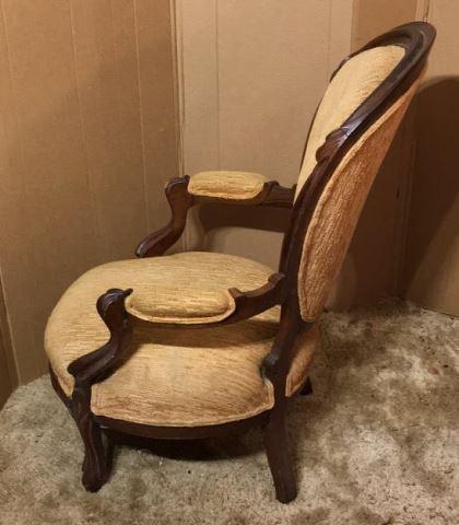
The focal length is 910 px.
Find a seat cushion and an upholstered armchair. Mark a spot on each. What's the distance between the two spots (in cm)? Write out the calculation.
Seat cushion: at (174, 351), depth ≈ 188.5 cm
Upholstered armchair: at (228, 302), depth ≈ 176.8 cm
Offset in the image plane ≈ 15.5 cm
Depth offset = 188.5 − 176.8 = 11.7 cm
Straight-line distance = √(offset in the image plane² + depth offset²) = √(15.5² + 11.7²) = 19.4 cm
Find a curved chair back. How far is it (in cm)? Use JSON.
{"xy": [348, 155], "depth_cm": 169.7}
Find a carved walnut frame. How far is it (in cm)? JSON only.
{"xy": [245, 301], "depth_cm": 177.3}
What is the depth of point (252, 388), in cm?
185.9
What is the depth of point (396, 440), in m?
2.17
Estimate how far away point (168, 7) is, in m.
2.43
